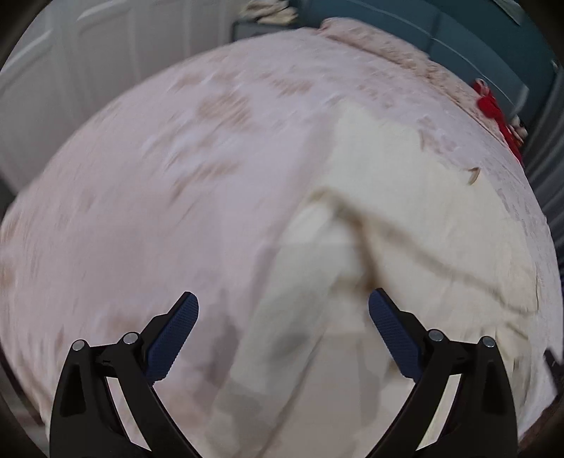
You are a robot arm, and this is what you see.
Tell me the distance from the viewpoint to the spot at pixel (165,318). A rough figure will do.
=> Estimated at 78 millimeters.
How far away from the viewer does the spot at pixel (253,399) sit? A rough figure will do.
=> The depth is 120 millimeters.
Length of the straight line joining the spot at pixel (220,288) and the spot at pixel (312,384)? A rough figure will do.
=> Straight line: 101 millimeters.
Let me know whether the spot at pixel (220,288) is farther from the camera than 300 millimeters. Answer yes or no.
=> No.
Which is at a greater distance from the camera, the spot at pixel (126,288) or the spot at pixel (312,384)?
=> The spot at pixel (126,288), I'd say.
Is the distance from the camera to the spot at pixel (342,111) smaller than the distance from the camera to the spot at pixel (307,66)? Answer yes or no.
=> Yes.
